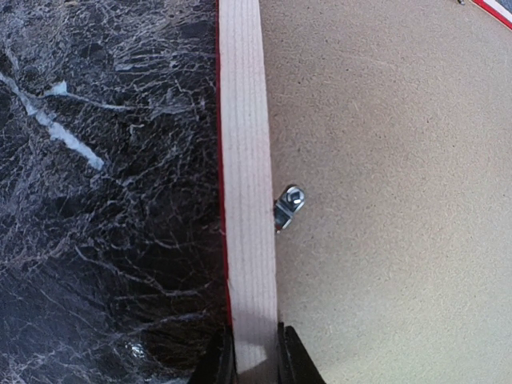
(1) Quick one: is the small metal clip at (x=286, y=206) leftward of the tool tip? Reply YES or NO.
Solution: NO
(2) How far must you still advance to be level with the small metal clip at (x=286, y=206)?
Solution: Around 2.9 cm forward.
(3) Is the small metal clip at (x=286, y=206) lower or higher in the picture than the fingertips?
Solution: In the picture, the small metal clip at (x=286, y=206) appears higher than the fingertips.
